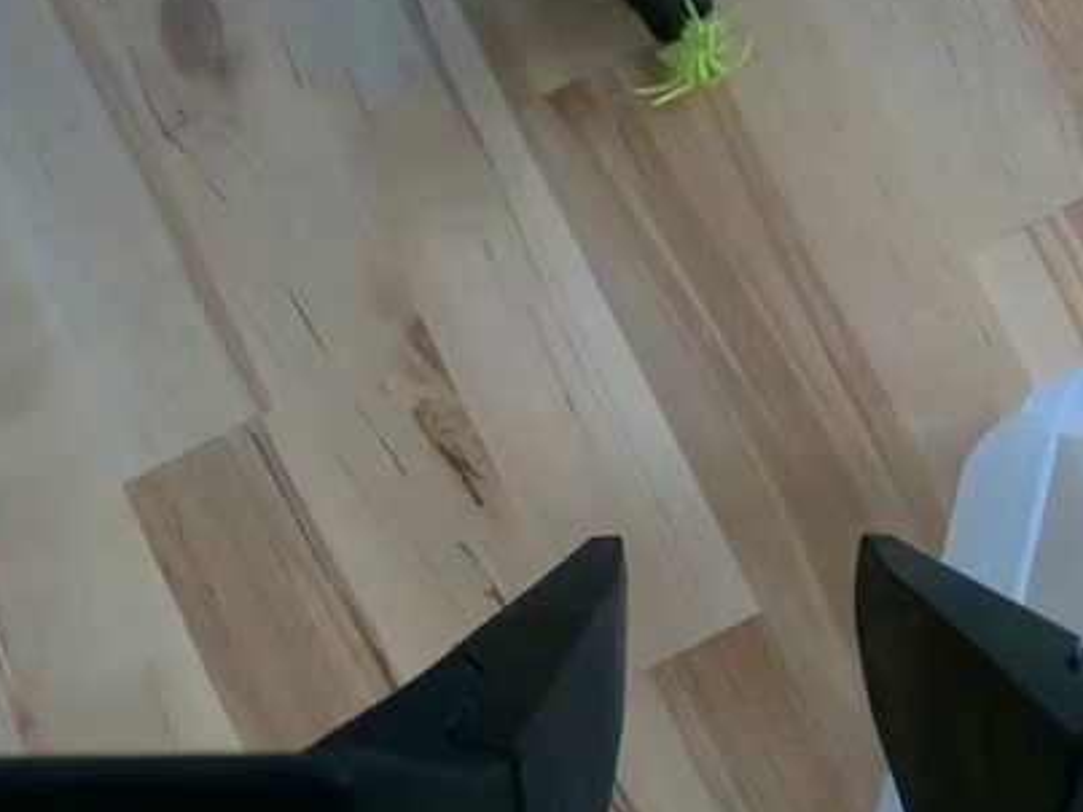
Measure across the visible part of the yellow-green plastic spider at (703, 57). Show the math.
Actual size ≈ 1.8 cm
Edges: (670, 44), (735, 70)
Size in pixels = sqrt((735 - 670)^2 + (70 - 44)^2) = 70 px
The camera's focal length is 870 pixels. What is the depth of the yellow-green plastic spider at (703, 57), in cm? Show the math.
Depth = focal length * actual size / size in pixels = 870 * 1.8 / 70 = 22.4 cm
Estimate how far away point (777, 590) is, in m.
0.220
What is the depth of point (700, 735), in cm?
21.8
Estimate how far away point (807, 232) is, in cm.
22.6
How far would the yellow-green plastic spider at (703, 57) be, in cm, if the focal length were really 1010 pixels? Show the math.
Depth = focal length * actual size / size in pixels = 1010 * 1.8 / 70 = 26.0 cm
